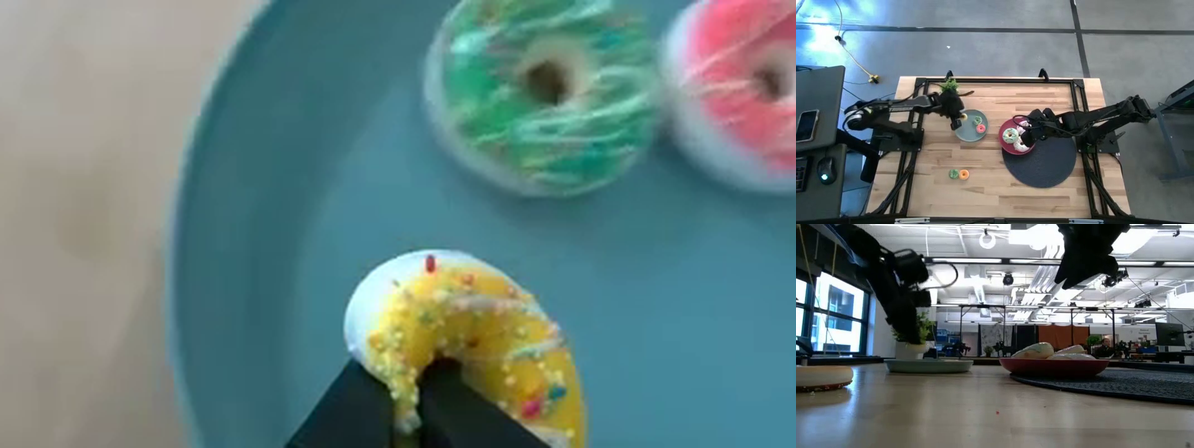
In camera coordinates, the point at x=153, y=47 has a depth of 165mm.
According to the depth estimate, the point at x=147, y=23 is 167mm from the camera.
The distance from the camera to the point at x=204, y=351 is 137mm.
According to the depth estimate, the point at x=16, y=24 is 162mm from the camera.
